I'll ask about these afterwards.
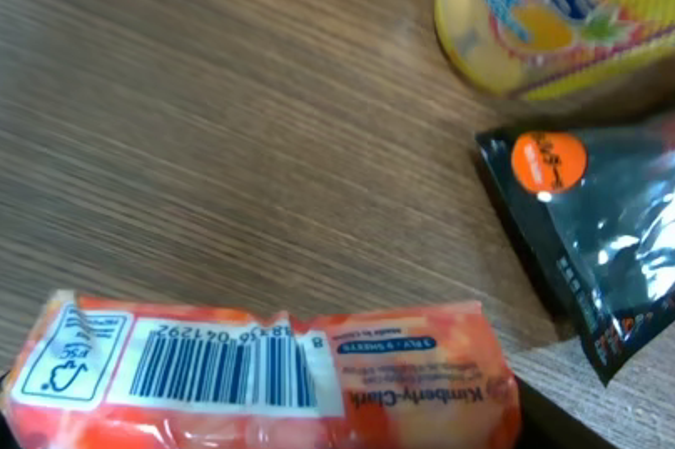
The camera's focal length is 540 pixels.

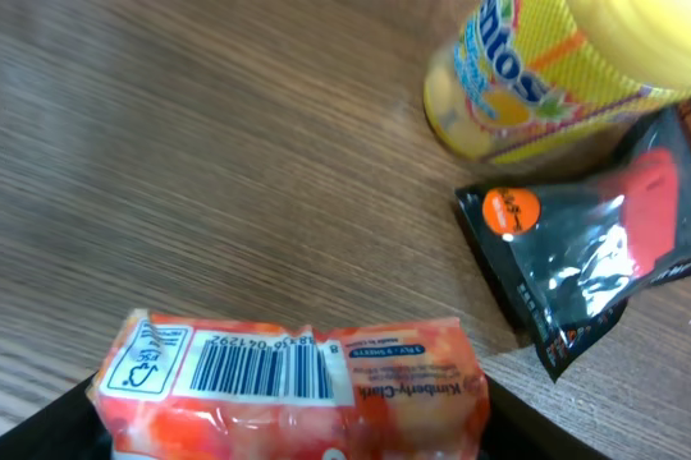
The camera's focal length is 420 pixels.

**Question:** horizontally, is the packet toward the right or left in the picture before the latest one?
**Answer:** left

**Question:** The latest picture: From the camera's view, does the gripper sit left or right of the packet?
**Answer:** right

